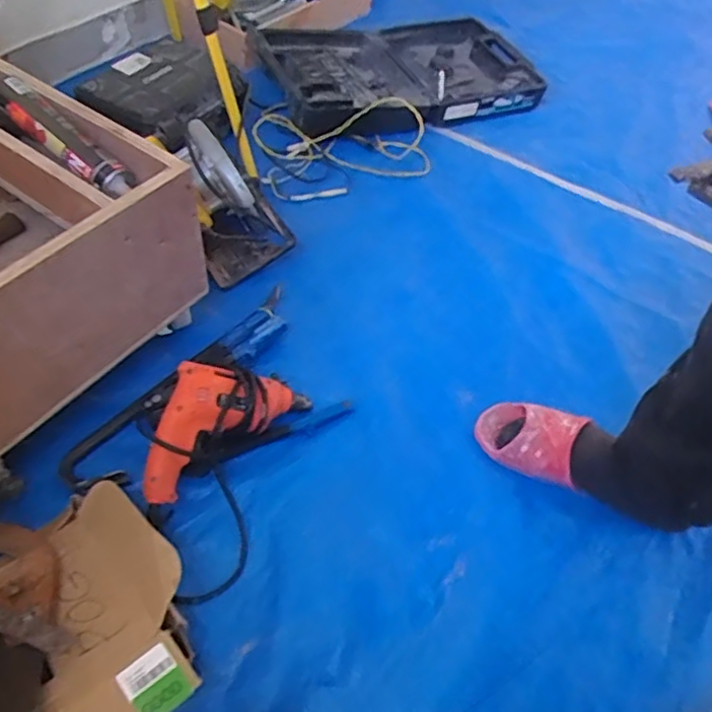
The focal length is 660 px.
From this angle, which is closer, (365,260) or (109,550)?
(109,550)

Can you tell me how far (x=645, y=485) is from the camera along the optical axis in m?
0.765

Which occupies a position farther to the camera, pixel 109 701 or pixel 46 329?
pixel 46 329

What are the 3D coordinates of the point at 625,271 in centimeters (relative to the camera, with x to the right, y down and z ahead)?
(47.2, -14.9, 115.9)

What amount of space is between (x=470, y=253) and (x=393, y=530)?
54.3 cm

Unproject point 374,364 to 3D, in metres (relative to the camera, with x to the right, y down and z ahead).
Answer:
(0.029, 0.013, 1.008)

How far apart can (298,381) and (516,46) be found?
102.9 centimetres

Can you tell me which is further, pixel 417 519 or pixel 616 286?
pixel 616 286

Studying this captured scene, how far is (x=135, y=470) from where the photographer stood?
2.778ft

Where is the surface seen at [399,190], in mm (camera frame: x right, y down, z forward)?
(83, -320, 1263)

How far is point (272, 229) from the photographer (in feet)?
3.498

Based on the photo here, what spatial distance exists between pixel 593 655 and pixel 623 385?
41.7 centimetres

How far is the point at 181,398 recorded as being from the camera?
0.796m

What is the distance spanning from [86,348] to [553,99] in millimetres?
1147

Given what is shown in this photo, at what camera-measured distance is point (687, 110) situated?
1533 mm

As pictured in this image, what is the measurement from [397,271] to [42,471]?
2.093ft

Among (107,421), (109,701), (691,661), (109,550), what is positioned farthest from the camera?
(107,421)

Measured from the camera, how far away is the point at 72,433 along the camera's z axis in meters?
0.870

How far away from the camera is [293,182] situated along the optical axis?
4.041 ft

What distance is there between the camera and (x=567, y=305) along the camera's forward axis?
1.114m

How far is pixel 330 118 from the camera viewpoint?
128.0cm

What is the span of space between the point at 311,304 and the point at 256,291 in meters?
0.092

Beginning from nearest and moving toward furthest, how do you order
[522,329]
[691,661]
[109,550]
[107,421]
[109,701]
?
[109,701]
[109,550]
[691,661]
[107,421]
[522,329]
